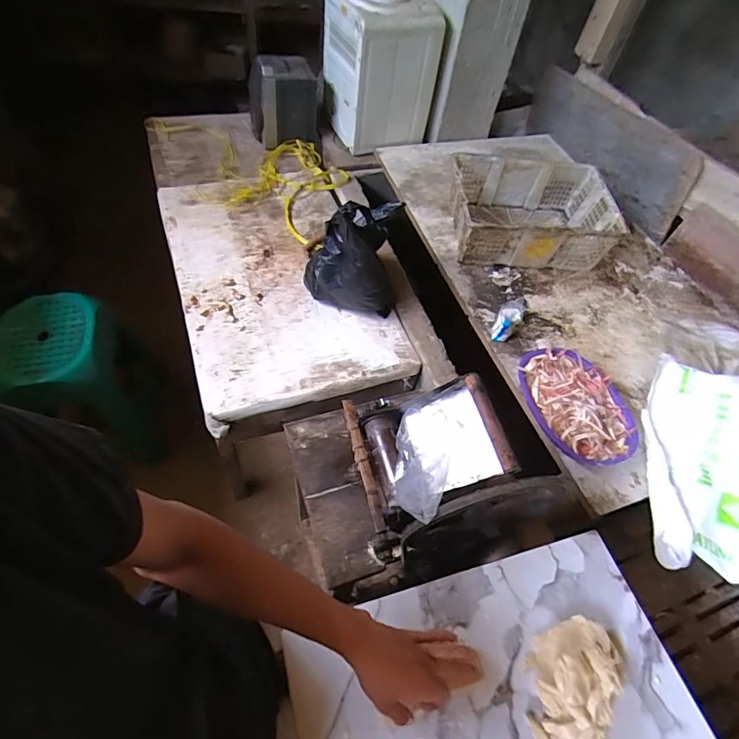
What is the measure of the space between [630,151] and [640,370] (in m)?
0.841

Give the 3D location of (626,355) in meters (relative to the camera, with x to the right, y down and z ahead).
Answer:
(0.697, -0.038, 1.205)

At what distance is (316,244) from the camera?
1.351 m

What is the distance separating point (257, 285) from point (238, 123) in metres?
0.871

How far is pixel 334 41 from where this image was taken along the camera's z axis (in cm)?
169.9

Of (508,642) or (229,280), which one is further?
(229,280)

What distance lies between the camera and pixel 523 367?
1061 mm

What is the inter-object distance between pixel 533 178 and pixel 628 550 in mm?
1128

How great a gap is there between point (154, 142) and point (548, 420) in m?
1.625

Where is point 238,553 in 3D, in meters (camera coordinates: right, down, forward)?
(-0.126, 0.177, 0.427)

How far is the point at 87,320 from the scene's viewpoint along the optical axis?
1.181 m

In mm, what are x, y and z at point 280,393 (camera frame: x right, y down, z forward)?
(-213, 57, 1060)

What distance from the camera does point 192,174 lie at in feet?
5.029

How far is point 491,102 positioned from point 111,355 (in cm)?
166.5

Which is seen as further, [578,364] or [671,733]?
[578,364]

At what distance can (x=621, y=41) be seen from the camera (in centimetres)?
157.8

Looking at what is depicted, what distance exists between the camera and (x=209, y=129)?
67.26 inches

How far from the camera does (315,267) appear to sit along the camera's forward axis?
47.60 inches

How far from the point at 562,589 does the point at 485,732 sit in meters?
0.213

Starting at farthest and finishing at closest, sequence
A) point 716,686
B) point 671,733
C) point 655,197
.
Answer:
point 655,197 → point 716,686 → point 671,733

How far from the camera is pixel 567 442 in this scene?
94.5 centimetres

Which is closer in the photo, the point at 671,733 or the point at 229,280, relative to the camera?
the point at 671,733

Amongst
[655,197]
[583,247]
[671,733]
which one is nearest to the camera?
[671,733]
